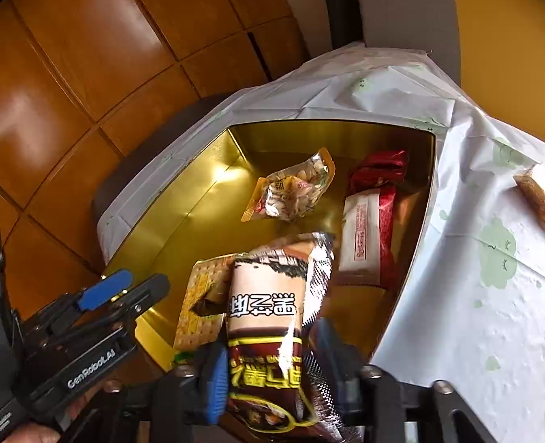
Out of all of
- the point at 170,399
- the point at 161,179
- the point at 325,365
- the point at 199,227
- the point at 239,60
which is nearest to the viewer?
the point at 170,399

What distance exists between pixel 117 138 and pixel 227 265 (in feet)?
2.611

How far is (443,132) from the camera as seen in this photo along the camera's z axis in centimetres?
24.9

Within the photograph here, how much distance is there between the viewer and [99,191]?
0.646 m

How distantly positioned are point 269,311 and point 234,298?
17mm

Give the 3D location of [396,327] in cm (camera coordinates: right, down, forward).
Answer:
(8.8, 7.2, 14.8)

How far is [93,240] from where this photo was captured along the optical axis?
0.742m

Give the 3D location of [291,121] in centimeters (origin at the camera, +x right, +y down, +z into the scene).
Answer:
(2.2, -12.1, 28.2)

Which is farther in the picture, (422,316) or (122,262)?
(122,262)

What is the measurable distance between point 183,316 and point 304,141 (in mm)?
237

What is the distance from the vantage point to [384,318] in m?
0.151

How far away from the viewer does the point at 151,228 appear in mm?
283

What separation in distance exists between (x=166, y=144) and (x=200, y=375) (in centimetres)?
64.3

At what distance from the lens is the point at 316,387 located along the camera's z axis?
81mm

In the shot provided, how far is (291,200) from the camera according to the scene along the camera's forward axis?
22.7cm

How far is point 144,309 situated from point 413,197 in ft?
0.802

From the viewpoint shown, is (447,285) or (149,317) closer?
(447,285)

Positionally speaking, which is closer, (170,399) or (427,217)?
(170,399)

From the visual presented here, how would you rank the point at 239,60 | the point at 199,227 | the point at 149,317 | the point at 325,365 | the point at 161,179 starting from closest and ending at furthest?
the point at 325,365, the point at 149,317, the point at 199,227, the point at 161,179, the point at 239,60

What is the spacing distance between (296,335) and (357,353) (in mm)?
26

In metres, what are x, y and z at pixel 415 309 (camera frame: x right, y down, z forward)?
(0.104, 0.061, 0.151)

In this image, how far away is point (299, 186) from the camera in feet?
0.733

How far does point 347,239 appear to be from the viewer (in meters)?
0.181
